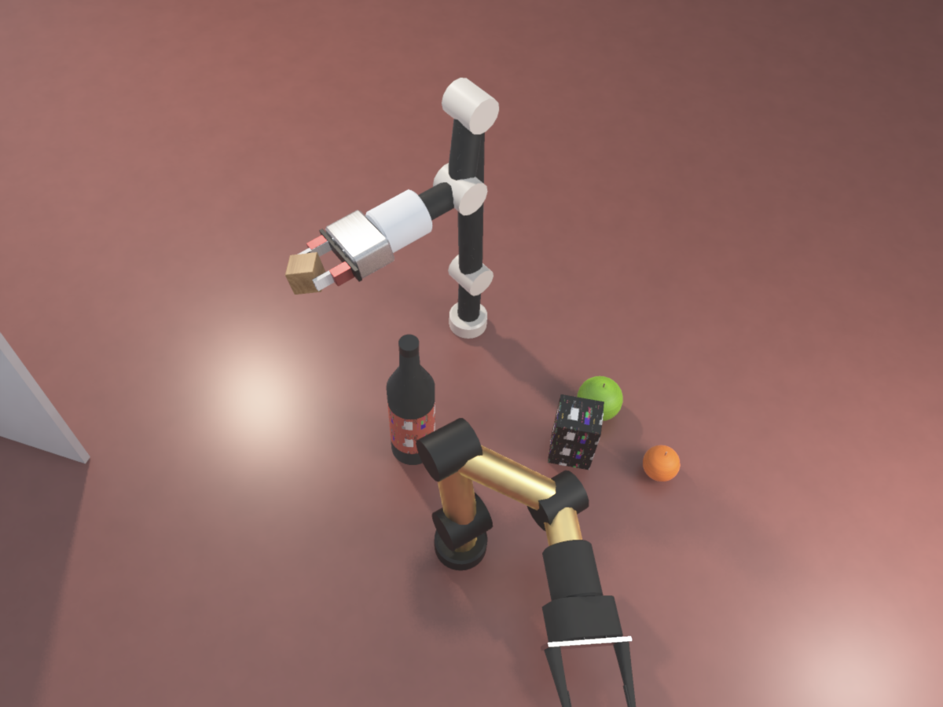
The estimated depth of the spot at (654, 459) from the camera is 4 feet.
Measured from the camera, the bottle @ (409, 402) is 4 feet away.
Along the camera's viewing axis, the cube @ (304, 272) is 4 feet out.
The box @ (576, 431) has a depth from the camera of 4 feet.
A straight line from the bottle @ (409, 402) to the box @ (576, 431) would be 1 foot long.
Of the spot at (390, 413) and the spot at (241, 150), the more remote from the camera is the spot at (241, 150).
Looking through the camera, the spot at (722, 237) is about 6 feet away.
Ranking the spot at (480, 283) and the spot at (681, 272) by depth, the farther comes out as the spot at (681, 272).
